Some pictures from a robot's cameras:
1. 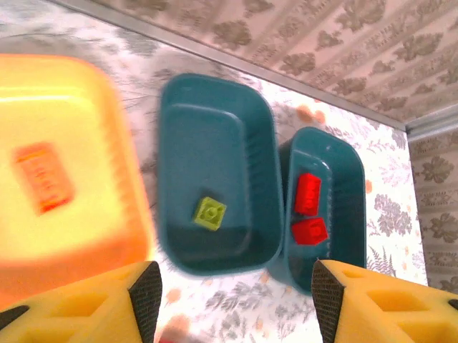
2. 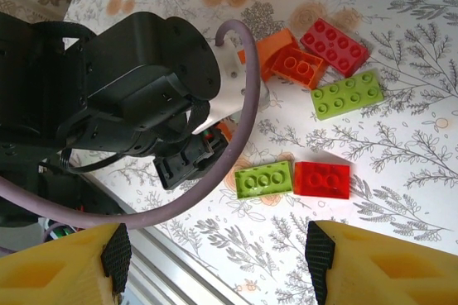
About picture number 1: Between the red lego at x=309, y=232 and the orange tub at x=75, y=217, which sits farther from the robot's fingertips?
the red lego
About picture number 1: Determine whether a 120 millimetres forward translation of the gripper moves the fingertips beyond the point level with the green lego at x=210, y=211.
no
